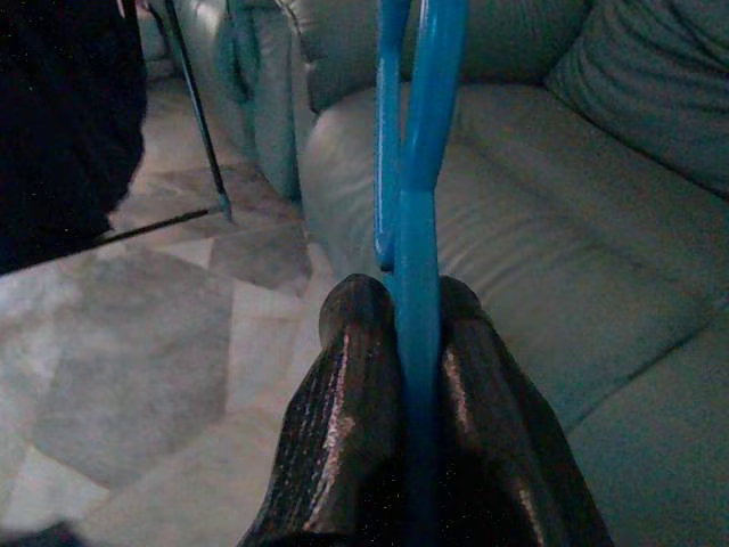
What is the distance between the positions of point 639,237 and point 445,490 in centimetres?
58.5

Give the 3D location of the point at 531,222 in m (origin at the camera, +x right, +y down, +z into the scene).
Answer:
(0.184, -0.053, 0.510)

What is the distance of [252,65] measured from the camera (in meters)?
0.946

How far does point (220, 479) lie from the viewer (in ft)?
2.326

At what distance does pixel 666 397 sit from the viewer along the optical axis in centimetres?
38.3

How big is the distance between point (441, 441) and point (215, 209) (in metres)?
1.126

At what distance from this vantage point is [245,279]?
39.09 inches

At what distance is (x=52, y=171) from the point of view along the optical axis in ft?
1.398

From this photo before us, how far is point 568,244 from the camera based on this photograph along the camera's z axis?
0.494 meters

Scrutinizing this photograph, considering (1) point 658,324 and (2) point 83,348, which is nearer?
(1) point 658,324

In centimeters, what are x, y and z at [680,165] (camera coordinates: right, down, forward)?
(47.1, -15.7, 68.3)

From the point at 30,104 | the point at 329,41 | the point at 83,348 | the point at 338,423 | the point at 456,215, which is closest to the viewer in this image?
the point at 338,423

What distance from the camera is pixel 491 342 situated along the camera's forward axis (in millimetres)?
69

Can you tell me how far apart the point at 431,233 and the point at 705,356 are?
45.3cm

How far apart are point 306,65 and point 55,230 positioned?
1.290 ft

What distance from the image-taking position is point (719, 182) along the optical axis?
656 mm

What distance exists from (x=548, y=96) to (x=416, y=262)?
882mm

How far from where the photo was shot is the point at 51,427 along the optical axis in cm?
74.4

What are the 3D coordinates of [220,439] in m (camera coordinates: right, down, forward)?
(-0.239, 0.278, 0.754)

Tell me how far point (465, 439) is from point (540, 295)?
0.417 metres

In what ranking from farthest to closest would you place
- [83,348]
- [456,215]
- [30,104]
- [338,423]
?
1. [83,348]
2. [456,215]
3. [30,104]
4. [338,423]

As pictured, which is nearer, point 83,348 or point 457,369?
point 457,369

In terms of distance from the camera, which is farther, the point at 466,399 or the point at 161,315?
the point at 161,315
